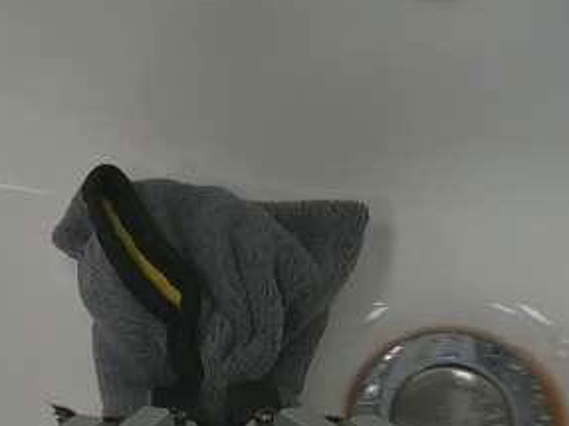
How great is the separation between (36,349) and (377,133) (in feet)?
0.443

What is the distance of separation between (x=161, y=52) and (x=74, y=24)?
0.029 meters

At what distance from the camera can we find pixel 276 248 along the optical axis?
0.734 ft

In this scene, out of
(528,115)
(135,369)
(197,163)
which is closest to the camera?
(135,369)

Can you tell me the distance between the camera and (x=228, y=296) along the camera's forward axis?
0.208 metres

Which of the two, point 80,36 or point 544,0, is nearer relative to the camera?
point 544,0

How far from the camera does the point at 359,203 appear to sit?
0.240 meters

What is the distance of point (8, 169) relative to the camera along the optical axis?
0.262 m

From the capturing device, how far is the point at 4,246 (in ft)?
0.863

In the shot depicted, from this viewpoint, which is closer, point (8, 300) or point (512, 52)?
point (512, 52)

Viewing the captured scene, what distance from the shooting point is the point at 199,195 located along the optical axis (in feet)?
0.743

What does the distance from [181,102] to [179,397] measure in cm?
9.6

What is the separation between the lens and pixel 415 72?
227 millimetres

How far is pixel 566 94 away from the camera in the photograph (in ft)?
0.728

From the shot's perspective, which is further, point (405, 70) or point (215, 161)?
point (215, 161)

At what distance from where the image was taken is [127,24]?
0.762ft

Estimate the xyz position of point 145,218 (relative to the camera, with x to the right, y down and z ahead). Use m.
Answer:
(-0.039, 0.002, 0.213)

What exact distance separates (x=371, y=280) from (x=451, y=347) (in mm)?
31

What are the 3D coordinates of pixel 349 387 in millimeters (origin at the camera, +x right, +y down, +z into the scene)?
(20, 56, 252)

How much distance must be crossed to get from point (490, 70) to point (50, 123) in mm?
138

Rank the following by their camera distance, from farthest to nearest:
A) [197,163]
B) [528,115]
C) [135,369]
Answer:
[197,163] > [528,115] > [135,369]

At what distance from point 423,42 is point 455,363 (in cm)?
9.8

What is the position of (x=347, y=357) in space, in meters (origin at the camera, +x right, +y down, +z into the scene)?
(0.019, 0.046, 0.253)
